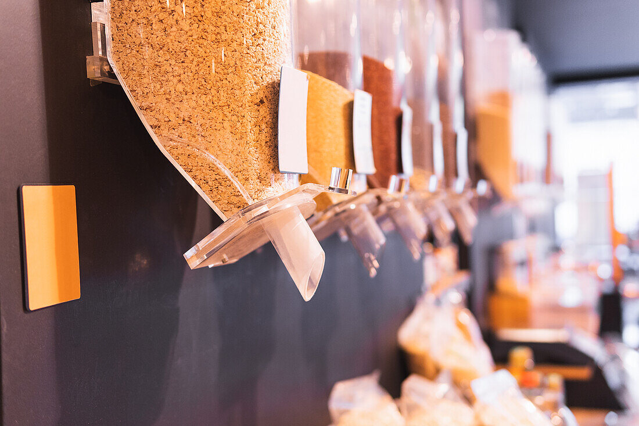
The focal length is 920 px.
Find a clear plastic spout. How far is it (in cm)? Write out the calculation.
Pixel: (296, 249)
Opposite edges: (280, 211), (314, 293)
Apparent span = √((314 − 280)² + (293 − 211)²) = 89 px
True span ≈ 7.2 cm
Distance = focal length × true span / apparent span = 920 × 7.2 / 89 = 74.4 cm
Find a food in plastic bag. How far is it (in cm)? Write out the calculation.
Pixel: (444, 342)
Opposite edges: (408, 318), (491, 371)
Apparent span = √((491 − 408)² + (371 − 318)²) = 98 px
True span ≈ 17.8 cm
Distance = focal length × true span / apparent span = 920 × 17.8 / 98 = 167.1 cm
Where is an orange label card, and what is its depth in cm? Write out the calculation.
Pixel: (50, 245)
Opposite edges: (49, 185), (52, 304)
Apparent span = √((52 − 49)² + (304 − 185)²) = 119 px
True span ≈ 9.3 cm
Distance = focal length × true span / apparent span = 920 × 9.3 / 119 = 71.9 cm
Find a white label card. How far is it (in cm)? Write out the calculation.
Pixel: (293, 121)
Opposite edges: (293, 68), (293, 172)
Apparent span = 172 − 68 = 104 px
True span ≈ 8.5 cm
Distance = focal length × true span / apparent span = 920 × 8.5 / 104 = 75.2 cm
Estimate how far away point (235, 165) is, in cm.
71.4
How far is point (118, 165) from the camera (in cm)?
79.1
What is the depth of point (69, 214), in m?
0.73
